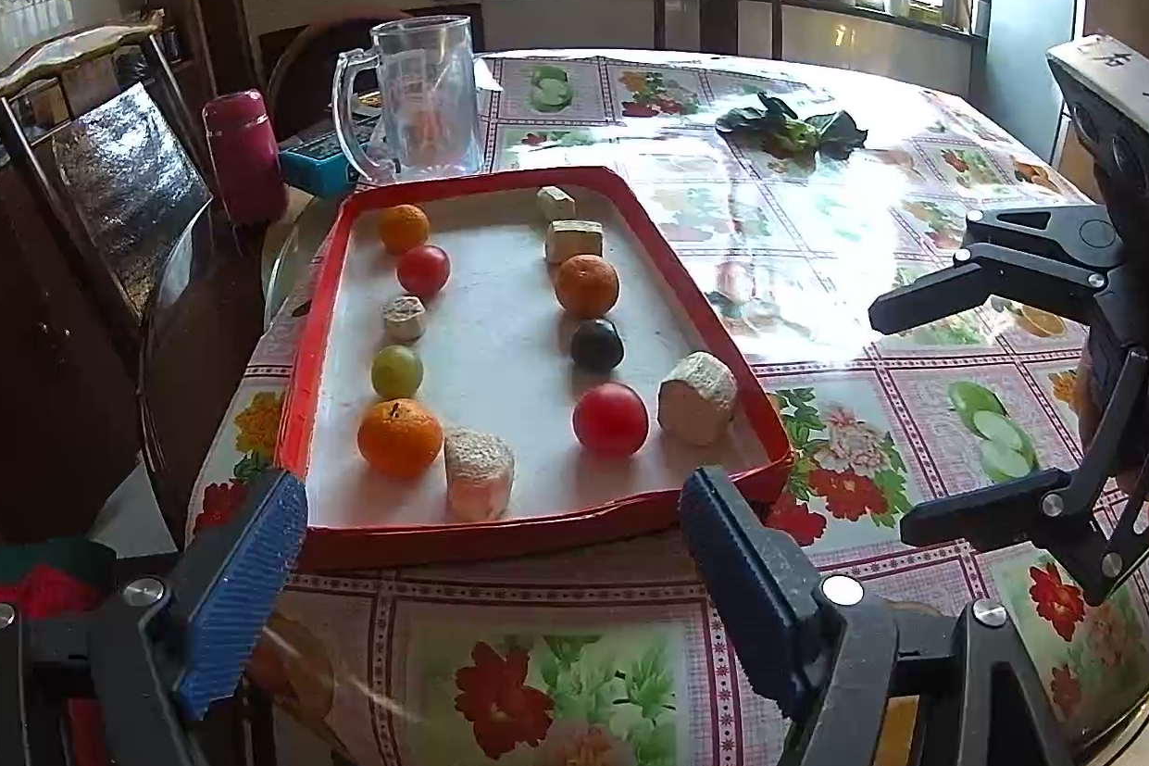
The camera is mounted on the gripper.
- To bring the green fruit @ (399, 367) to the middle of the view, should the viewport pan right or left?
- left
- After spinning the image a half circle, would the green fruit @ (399, 367) lie left or right of centre?
- right
- Sweeping your eyes left to right across the picture, which one do you see second, the red tomato @ (610, 417) or the orange @ (399, 438)?
- the red tomato
